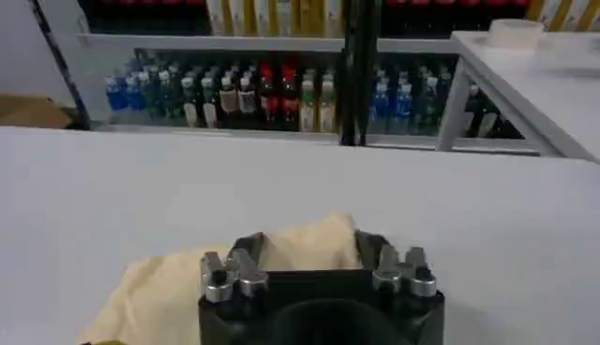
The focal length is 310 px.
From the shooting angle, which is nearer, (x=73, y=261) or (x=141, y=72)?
(x=73, y=261)

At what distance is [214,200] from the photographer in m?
0.239

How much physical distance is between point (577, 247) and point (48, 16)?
143.0 cm

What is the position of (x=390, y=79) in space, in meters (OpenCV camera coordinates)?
(0.293, -0.335, 1.046)

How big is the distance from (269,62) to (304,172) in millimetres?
895

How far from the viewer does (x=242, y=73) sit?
107.6cm

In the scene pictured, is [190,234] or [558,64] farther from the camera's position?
[558,64]

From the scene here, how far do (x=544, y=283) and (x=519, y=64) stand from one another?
462 millimetres

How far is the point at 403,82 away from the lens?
40.00 inches

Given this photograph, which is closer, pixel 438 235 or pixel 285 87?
pixel 438 235

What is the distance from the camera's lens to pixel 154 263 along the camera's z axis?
19.2 centimetres

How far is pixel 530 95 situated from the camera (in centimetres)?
41.6

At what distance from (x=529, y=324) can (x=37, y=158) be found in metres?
0.394

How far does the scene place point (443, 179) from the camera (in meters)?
0.256

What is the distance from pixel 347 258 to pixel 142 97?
118.3 cm

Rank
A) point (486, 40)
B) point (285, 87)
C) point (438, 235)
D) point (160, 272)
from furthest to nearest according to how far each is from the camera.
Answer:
point (285, 87) → point (486, 40) → point (438, 235) → point (160, 272)

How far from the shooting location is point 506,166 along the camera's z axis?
0.271m

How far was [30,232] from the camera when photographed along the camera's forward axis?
0.700 ft

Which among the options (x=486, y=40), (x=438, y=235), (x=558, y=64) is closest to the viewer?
(x=438, y=235)

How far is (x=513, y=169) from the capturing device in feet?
0.879

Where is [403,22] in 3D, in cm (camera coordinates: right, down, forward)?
(29.3, -45.5, 90.3)

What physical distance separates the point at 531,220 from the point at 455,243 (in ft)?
0.221

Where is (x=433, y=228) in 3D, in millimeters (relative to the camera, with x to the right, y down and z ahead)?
(91, 35, 216)
